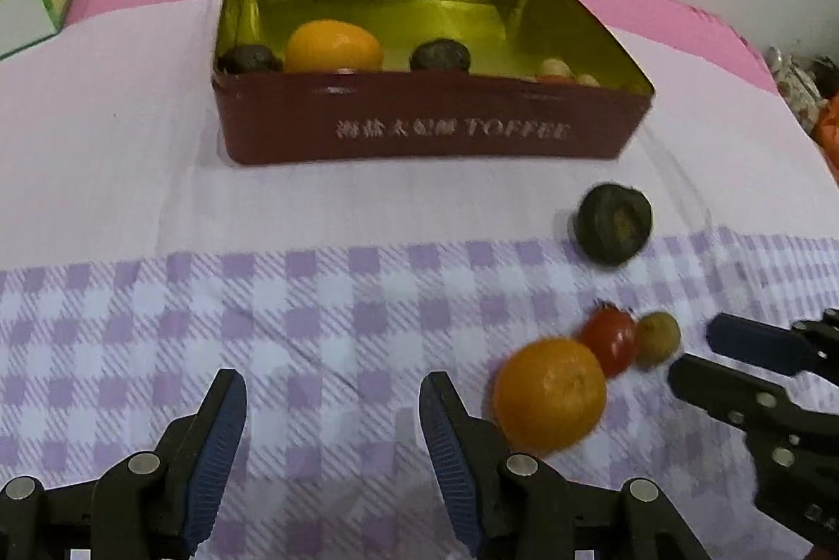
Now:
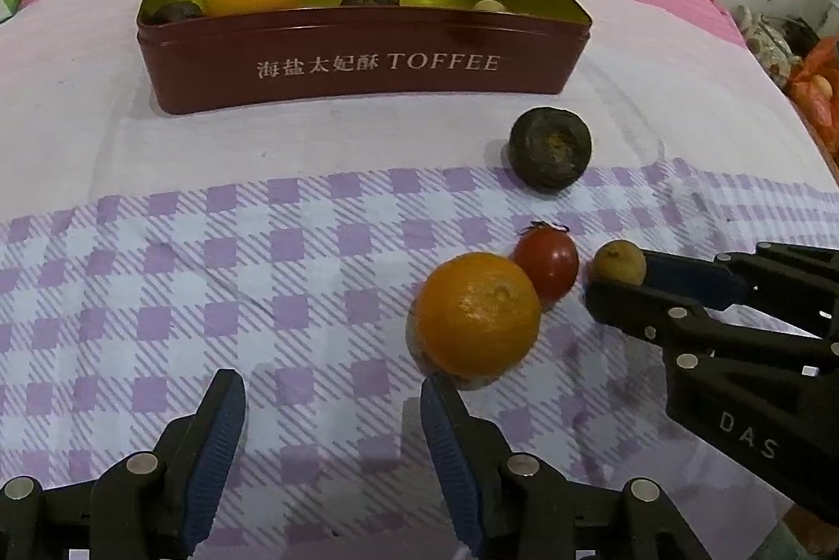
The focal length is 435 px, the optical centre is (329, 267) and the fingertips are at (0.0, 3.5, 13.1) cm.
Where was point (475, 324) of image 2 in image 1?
[554, 411]
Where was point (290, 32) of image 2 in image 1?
[372, 93]
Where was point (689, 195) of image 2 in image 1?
[731, 263]
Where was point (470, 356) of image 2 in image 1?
[544, 437]
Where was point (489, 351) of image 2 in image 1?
[562, 432]
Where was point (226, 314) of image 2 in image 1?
[310, 387]
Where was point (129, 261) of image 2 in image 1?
[205, 325]
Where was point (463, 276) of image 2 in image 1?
[543, 363]
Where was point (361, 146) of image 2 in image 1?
[436, 214]
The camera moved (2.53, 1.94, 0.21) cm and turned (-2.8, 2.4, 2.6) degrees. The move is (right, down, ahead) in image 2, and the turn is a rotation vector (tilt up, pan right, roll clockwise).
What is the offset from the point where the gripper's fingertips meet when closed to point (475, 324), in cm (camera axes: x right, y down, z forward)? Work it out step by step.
Match in image 1: (554, 411)
Lens distortion: too large to triangulate
Depth by eye ≈ 12.4 cm
Right of the camera ≈ 4.3 cm
Down from the camera ≈ 1.7 cm
Offset = (right, down, depth) - fingertips = (4.3, 1.7, 12.4) - (0.0, 3.5, 13.1) = (4.3, -1.8, -0.7) cm
Is that point where the fingertips would close? no
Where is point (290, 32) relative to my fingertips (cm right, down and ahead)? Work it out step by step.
Match in image 1: (372, 93)
Lens distortion: too large to triangulate
Depth by eye ≈ 16.7 cm
Right of the camera ≈ -1.7 cm
Down from the camera ≈ -10.1 cm
Offset = (right, down, depth) - fingertips = (-1.7, -10.1, 16.7) - (0.0, 3.5, 13.1) = (-1.7, -13.6, 3.6) cm
Is that point where the fingertips would close? no
